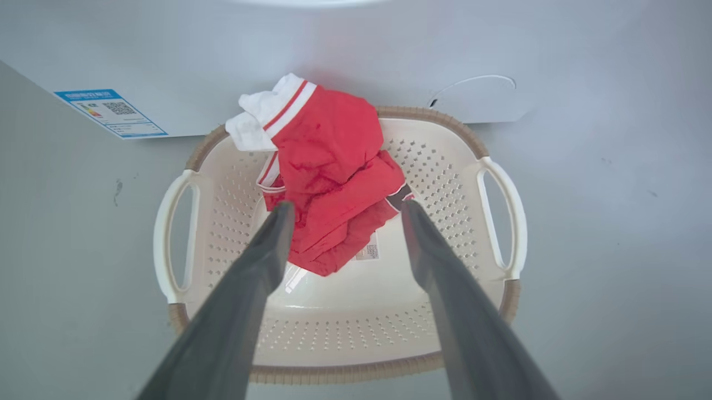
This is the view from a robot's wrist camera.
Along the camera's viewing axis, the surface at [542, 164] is eighteen inches out.
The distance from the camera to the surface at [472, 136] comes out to eleven inches.
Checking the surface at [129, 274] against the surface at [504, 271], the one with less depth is the surface at [504, 271].
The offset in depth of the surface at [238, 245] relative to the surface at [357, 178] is two inches.
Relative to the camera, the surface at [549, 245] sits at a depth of sixteen inches.
